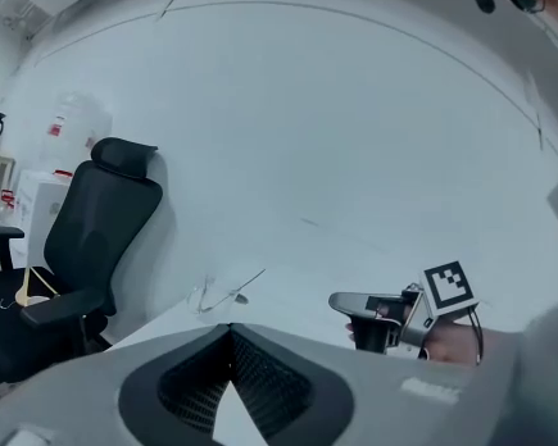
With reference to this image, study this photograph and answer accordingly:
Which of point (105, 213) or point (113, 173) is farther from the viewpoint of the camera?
point (113, 173)

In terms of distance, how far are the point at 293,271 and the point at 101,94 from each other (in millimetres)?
1541

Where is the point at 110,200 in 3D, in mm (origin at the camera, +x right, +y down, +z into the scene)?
(-680, -101, 605)

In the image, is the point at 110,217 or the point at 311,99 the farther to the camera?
the point at 311,99

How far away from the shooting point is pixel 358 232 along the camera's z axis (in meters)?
0.700

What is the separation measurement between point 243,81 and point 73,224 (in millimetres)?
988

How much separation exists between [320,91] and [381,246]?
0.643 m

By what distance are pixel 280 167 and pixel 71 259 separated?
963 mm

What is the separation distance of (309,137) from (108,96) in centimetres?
122.4

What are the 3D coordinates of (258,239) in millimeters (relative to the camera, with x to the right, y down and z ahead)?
(-75, 60, 714)

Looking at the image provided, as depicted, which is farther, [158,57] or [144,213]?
[158,57]

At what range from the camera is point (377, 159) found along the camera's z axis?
2.308 ft

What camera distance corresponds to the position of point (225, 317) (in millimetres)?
442

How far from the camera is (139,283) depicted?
0.728 metres

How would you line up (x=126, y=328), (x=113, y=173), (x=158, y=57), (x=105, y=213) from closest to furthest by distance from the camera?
(x=105, y=213), (x=113, y=173), (x=126, y=328), (x=158, y=57)

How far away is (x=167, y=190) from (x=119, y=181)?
0.213 metres

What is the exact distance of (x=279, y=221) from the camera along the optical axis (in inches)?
28.04

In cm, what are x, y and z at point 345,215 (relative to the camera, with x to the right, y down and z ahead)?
(24.0, -2.6, 70.3)

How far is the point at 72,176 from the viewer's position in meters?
0.632

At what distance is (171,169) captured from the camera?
0.737 metres

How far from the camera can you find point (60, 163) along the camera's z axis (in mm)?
574

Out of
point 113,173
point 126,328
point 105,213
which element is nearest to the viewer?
point 105,213

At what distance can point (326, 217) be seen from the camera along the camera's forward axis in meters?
0.706
